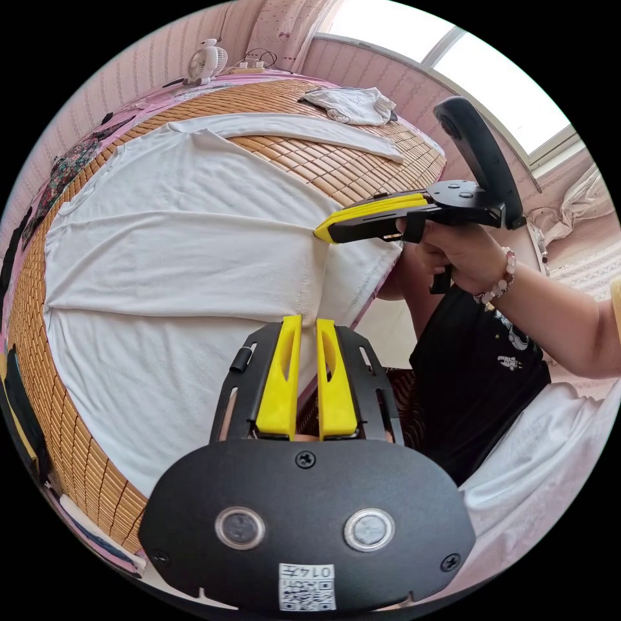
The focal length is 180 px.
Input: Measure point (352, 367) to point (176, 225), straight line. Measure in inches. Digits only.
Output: 11.2
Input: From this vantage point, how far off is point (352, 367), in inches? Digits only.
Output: 3.4
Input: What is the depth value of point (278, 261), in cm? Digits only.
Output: 22.4
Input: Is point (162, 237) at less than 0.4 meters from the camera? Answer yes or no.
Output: yes
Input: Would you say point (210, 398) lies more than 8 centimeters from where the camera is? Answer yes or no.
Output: yes
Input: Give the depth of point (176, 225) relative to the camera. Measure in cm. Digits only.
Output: 19.6
